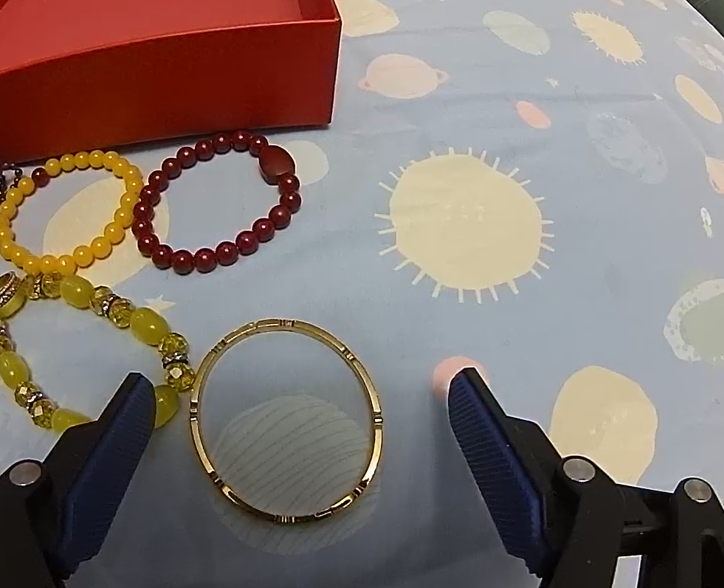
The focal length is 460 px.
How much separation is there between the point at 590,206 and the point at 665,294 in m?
0.051

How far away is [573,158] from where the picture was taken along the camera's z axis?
190 mm

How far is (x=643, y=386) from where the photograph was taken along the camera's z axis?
0.468 feet

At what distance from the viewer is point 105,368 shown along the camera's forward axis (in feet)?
0.410

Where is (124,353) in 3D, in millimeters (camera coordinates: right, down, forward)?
(-73, 20, 128)

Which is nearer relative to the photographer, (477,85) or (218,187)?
(218,187)

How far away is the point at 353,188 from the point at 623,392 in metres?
0.125

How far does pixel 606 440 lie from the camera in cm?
13.2

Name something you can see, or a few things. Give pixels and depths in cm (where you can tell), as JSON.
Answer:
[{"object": "thin gold bangle", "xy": [287, 423]}, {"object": "empty red box", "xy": [124, 15], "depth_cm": 21.0}, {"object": "yellow-green bead bracelet", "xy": [80, 347]}]

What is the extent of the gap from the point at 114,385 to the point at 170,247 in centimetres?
4.9

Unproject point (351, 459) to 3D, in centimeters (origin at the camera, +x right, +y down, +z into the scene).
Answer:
(-0.2, 4.7, 12.4)

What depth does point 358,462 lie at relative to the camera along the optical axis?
0.123m

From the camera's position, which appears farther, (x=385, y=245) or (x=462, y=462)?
(x=385, y=245)

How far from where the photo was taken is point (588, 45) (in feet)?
0.814

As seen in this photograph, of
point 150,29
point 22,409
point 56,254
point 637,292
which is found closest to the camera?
point 22,409

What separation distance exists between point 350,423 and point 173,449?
0.052 metres

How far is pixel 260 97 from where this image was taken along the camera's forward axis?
6.09 inches

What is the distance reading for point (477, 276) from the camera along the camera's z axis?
0.155m
